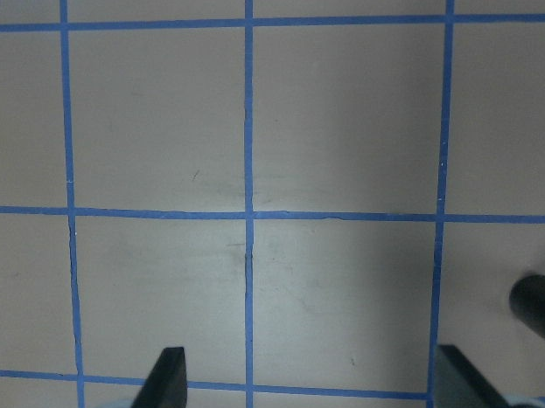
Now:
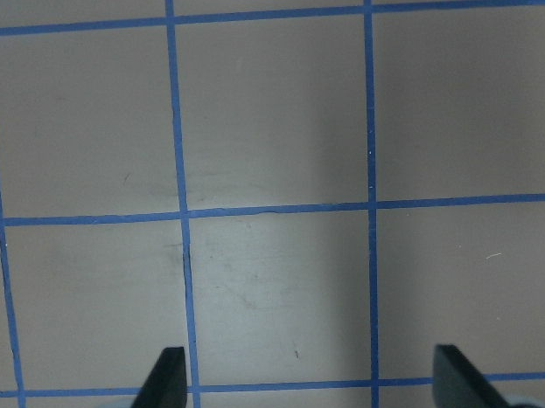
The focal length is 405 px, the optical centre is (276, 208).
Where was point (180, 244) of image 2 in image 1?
[243, 244]
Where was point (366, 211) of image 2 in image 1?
[433, 223]
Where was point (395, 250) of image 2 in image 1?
[461, 264]
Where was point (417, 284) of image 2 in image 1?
[481, 300]
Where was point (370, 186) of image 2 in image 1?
[439, 198]
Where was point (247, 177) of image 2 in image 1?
[314, 182]
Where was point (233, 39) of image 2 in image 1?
[310, 44]
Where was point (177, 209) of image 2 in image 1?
[242, 209]
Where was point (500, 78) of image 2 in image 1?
out of view
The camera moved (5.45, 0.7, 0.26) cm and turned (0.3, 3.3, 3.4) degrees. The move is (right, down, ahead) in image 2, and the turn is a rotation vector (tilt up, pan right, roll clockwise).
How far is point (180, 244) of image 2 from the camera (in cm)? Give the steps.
Same point in image 1: (243, 244)
Lens distortion: small
With the camera's turn undone = (243, 244) rotated by (-0.3, -3.3, -3.4) degrees = (222, 249)
Disparity in x = 222 - 180 = 42 px
Pixels from centre = 222 - 276 = -54 px
Depth = (focal length · move right - pixels from centre · move ahead) / disparity = (405 · 5.45 - (-54) · 0.26) / 42 = (2207.25 - (-14.04)) / 42 = 2221.29 / 42 = 52.9 cm
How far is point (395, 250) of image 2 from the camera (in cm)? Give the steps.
Same point in image 1: (461, 264)
Lens distortion: small
With the camera's turn undone = (461, 264) rotated by (-0.3, -3.3, -3.4) degrees = (437, 255)
Disparity in x = 437 - 395 = 42 px
Pixels from centre = 437 - 276 = 161 px
Depth = (focal length · move right - pixels from centre · move ahead) / disparity = (405 · 5.45 - 161 · 0.26) / 42 = (2207.25 - 41.86) / 42 = 2165.39 / 42 = 51.6 cm
